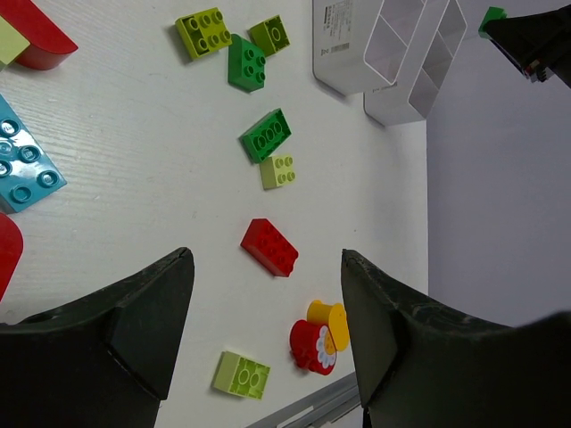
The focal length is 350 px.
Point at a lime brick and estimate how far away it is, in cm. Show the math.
Pixel: (268, 35)
Edge pixels: (262, 21), (277, 51)
Span in pixels = sqrt((277 - 262)**2 + (51 - 21)**2) = 34 px
Actual span ~ 3.4 cm
Distance = focal length * actual span / span in pixels = 350 * 3.4 / 34 = 35.0 cm
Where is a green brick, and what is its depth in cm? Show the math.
Pixel: (241, 376)
Edge pixels: (236, 394), (247, 359)
Span in pixels = sqrt((247 - 236)**2 + (394 - 359)**2) = 37 px
Actual span ~ 3.1 cm
Distance = focal length * actual span / span in pixels = 350 * 3.1 / 37 = 29.3 cm
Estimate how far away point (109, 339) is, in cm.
7.6
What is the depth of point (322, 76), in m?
0.45
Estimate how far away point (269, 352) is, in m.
0.37
